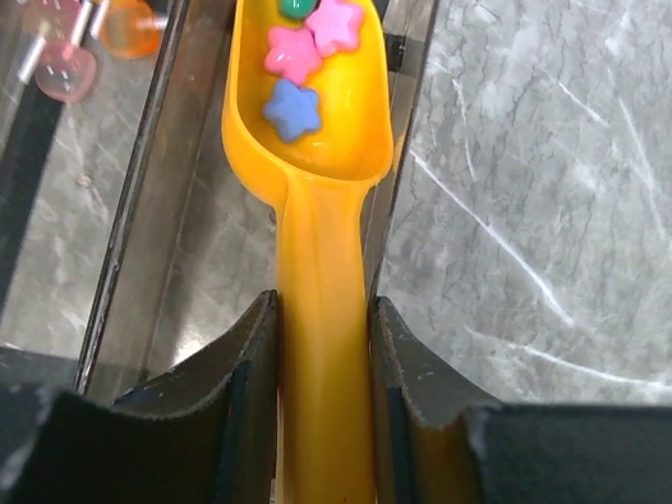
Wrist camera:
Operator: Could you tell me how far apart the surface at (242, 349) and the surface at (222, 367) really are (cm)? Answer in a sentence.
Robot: The distance separating the surface at (242, 349) and the surface at (222, 367) is roughly 0.9 cm.
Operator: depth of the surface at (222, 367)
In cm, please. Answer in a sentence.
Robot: In camera coordinates, the surface at (222, 367) has a depth of 9.1 cm.
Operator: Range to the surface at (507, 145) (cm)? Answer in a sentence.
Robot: Seen from the camera, the surface at (507, 145) lies at a depth of 22.0 cm.
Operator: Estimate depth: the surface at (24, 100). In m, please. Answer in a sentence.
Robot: The estimated depth of the surface at (24, 100) from the camera is 0.202 m.
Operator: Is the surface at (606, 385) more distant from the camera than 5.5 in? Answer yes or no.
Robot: yes
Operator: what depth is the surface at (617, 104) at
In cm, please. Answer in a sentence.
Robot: In this image, the depth of the surface at (617, 104) is roughly 22.8 cm.
